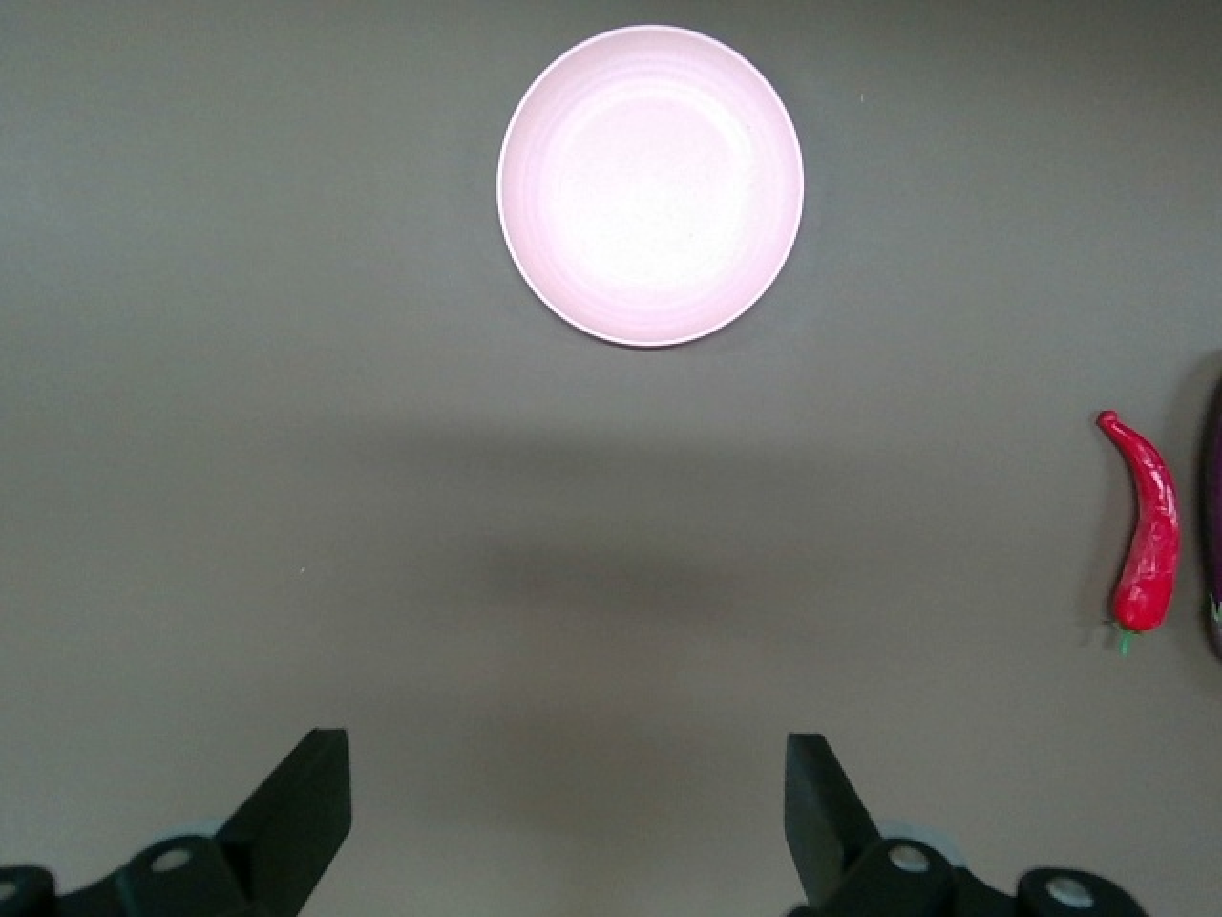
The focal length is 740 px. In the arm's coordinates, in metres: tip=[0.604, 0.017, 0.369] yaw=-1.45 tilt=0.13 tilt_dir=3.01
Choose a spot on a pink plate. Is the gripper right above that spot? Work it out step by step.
Pink plate: at (650, 188)
Where the gripper would land: (619, 440)
Offset right in the picture: about 0.024 m
Offset up in the picture: about 0.170 m
Picture right, in the arm's axes = (cos(yaw), sin(yaw)) = (cos(-1.45), sin(-1.45)) = (0.121, -0.993)
Picture up, in the arm's axes = (-sin(yaw), cos(yaw)) = (0.993, 0.121)
Move = offset right * picture right + offset up * picture up = 0.024 * (0.121, -0.993) + 0.170 * (0.993, 0.121) = (0.172, -0.003) m
Target = tip + move = (0.604, 0.017) + (0.172, -0.003) = (0.776, 0.014) m
Length of the move = sqrt(0.172^2 + (-0.003)^2) = 0.172 m
Lined up (within 0.02 m)? 0.172 >= 0.02, so no
